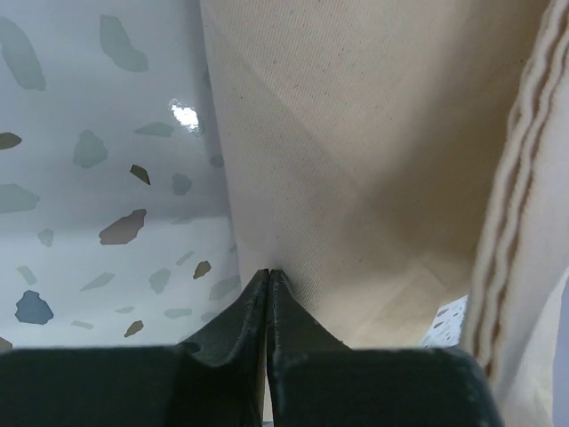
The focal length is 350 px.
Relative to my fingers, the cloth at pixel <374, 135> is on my right.
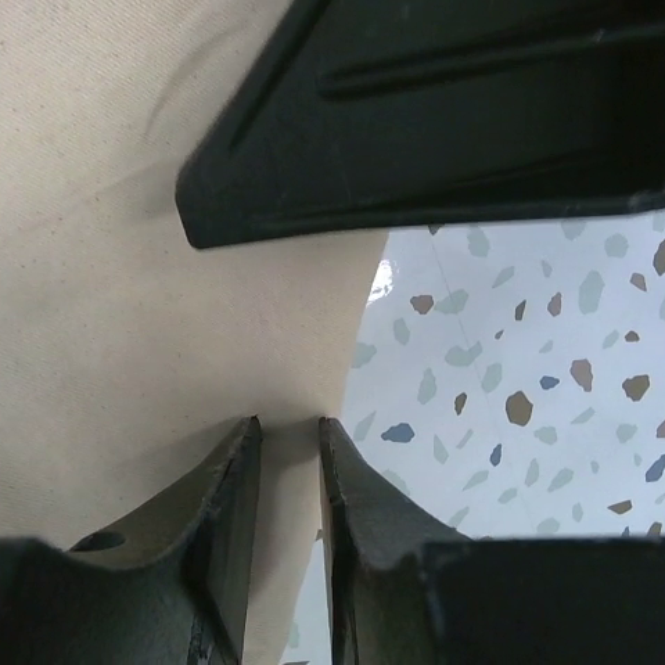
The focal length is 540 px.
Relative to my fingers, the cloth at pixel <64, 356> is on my left.
